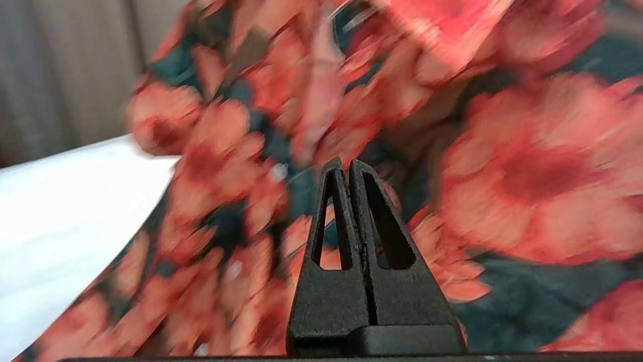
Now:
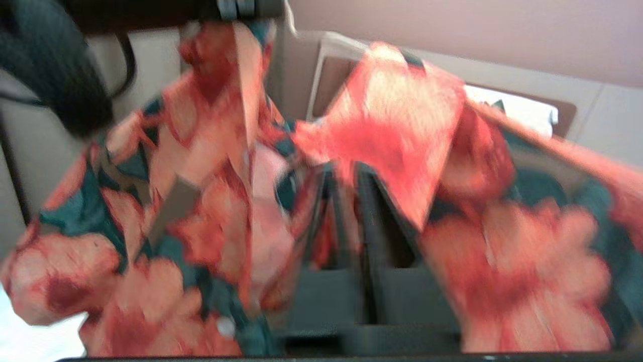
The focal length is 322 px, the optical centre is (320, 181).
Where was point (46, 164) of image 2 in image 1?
[152, 39]
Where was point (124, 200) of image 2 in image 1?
[212, 56]
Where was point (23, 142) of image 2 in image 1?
[134, 15]
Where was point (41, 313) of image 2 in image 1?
[146, 141]
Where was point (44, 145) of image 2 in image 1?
[150, 19]
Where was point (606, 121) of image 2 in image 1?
out of view
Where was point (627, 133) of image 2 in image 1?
out of view
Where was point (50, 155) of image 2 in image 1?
[155, 30]
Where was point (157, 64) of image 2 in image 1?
out of view
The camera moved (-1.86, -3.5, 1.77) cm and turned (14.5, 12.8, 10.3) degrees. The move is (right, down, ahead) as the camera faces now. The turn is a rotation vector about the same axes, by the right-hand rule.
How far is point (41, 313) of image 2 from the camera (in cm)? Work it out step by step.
In image 1: (146, 141)
Lens distortion: small
Corrected for the turn = (146, 141) rotated by (-14.5, -12.8, -10.3) degrees = (37, 268)
Shift in y = 268 - 313 = -45 px
Pixels from centre = 268 - 181 = 87 px
Depth = (focal length * move down - pixels from centre * move ahead) / shift = (322 * (-3.5) - 87 * 1.77) / (-45) = (-1127 - 153.99) / (-45) = -1280.99 / (-45) = 28.5 cm
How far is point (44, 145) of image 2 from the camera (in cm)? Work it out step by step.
In image 1: (150, 19)
Lens distortion: small
Corrected for the turn = (150, 19) rotated by (-14.5, -12.8, -10.3) degrees = (42, 134)
Shift in y = 134 - 145 = -11 px
Pixels from centre = 134 - 181 = -47 px
Depth = (focal length * move down - pixels from centre * move ahead) / shift = (322 * (-3.5) - (-47) * 1.77) / (-11) = (-1127 - (-83.19)) / (-11) = -1043.81 / (-11) = 94.9 cm
